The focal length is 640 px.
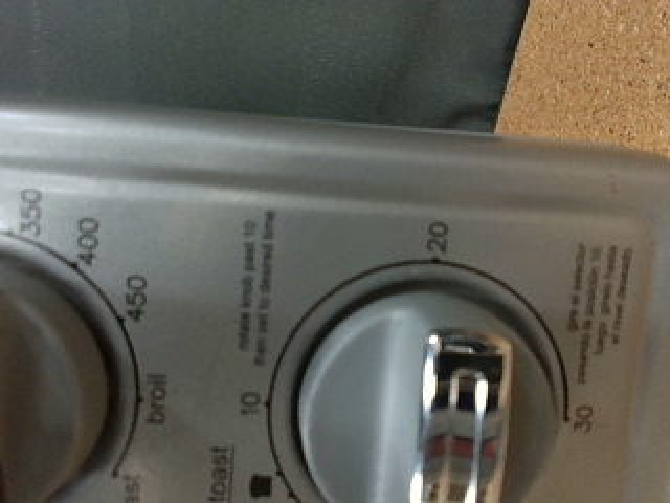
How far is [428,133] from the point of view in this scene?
9.1 centimetres

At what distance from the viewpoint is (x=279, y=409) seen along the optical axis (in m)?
0.09

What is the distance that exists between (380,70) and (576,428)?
284 millimetres

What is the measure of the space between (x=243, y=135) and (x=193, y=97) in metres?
0.28

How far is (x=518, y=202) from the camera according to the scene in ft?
0.29

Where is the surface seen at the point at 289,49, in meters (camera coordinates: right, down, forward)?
(-0.030, -0.107, 0.344)

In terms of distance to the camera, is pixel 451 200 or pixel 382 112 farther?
pixel 382 112

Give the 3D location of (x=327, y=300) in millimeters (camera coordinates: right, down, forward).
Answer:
(-3, 7, 89)

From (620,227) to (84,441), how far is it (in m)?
0.08

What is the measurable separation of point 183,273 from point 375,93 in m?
0.28

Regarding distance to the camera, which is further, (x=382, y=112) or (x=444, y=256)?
(x=382, y=112)

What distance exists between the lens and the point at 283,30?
1.115 feet

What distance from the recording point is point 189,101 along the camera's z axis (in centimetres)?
35.2

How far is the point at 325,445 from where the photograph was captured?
0.284 feet

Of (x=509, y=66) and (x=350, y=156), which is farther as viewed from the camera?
(x=509, y=66)

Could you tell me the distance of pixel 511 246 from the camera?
0.09 meters

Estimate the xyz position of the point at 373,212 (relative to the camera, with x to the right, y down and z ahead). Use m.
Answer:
(0.004, -0.005, 0.087)

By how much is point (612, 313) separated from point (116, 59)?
316 millimetres

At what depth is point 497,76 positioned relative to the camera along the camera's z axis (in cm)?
35.1

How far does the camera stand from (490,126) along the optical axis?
363 mm

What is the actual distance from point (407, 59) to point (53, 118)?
28.5cm
